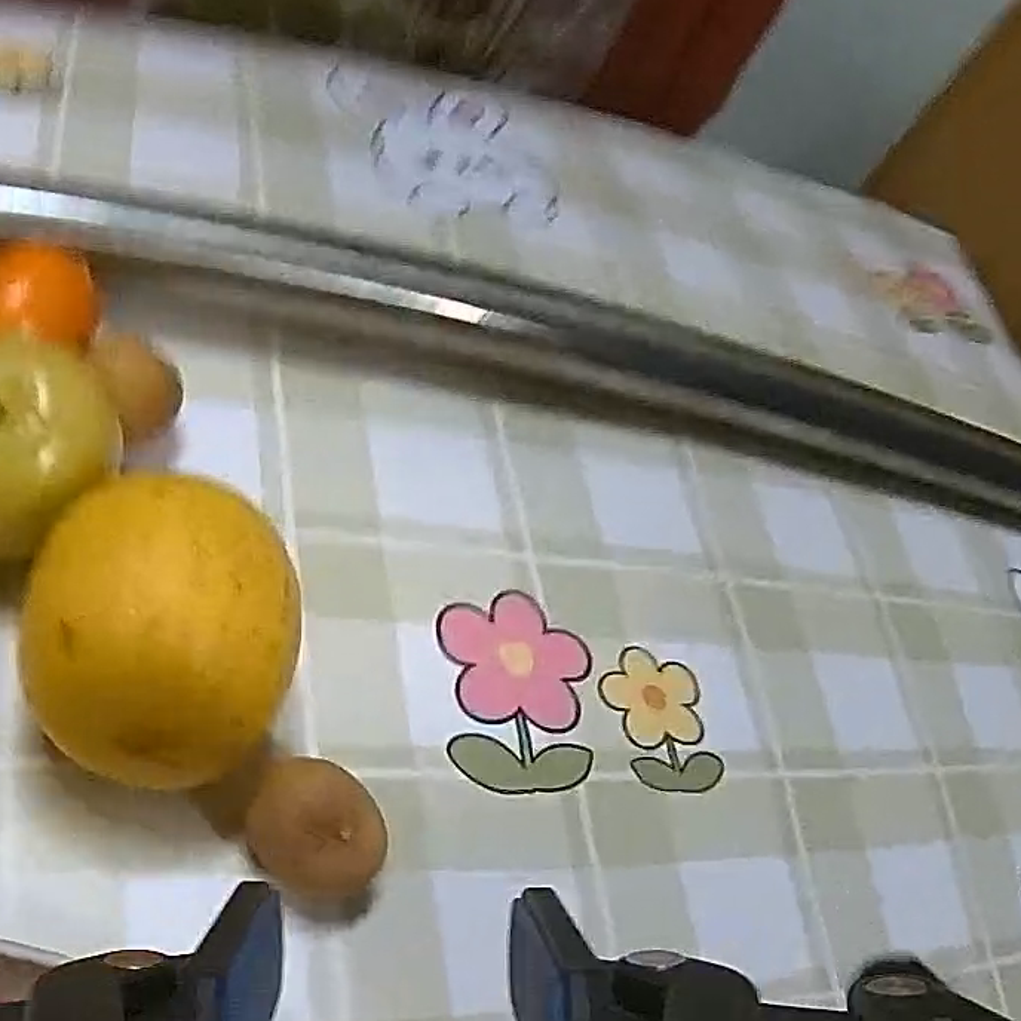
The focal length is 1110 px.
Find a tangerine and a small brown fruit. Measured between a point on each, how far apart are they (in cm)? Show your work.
Tangerine: pixel (23, 291), depth ≈ 23.3 cm
Small brown fruit: pixel (319, 825), depth ≈ 20.7 cm
Offset in the image plane ≈ 13.3 cm
Depth offset = 23.3 - 20.7 = 2.6 cm
Total distance = √(offset in the image plane² + depth offset²) = √(13.3² + 2.6²) = 13.6 cm
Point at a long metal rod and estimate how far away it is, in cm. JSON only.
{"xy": [264, 239], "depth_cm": 27.4}
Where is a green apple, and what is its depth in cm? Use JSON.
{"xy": [5, 447], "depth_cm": 20.5}
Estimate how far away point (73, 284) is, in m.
0.240
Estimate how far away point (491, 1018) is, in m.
0.225
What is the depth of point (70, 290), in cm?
23.9
